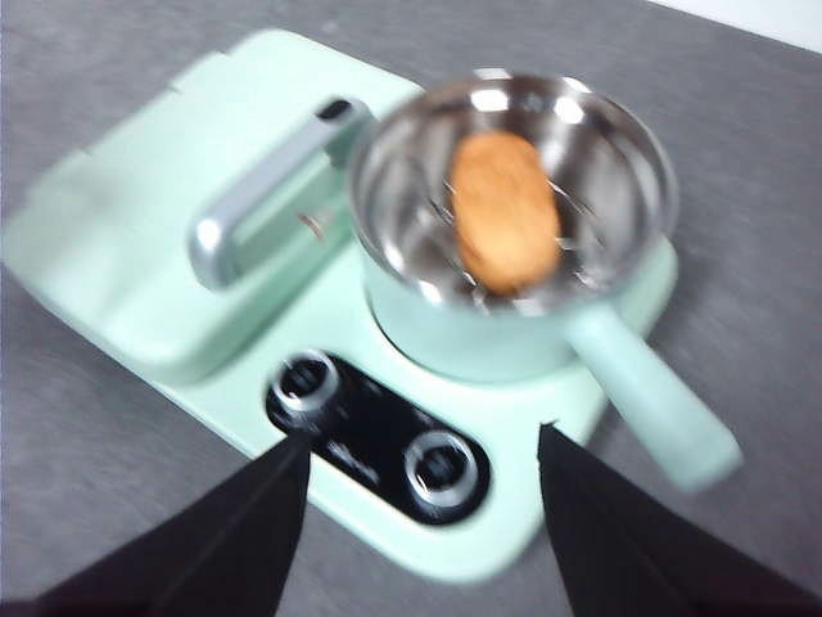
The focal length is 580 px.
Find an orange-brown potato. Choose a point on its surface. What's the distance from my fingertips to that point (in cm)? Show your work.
Where the fingertips would meet: pixel (425, 445), depth ≈ 12.3 cm
Orange-brown potato: pixel (506, 217), depth ≈ 27.6 cm
Ahead = object depth - fingertip depth = 27.6 - 12.3 = 15.3 cm
Right of the fingertips ≈ 4.0 cm
Down from the fingertips ≈ -7.2 cm
Straight-line distance = sqrt(ahead^2 + right^2 + down^2) = sqrt(15.3^2 + 4.0^2 + (-7.2)^2) = 17.4 cm
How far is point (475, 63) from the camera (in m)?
0.555
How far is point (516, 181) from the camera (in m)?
0.287
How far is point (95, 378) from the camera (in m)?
0.388
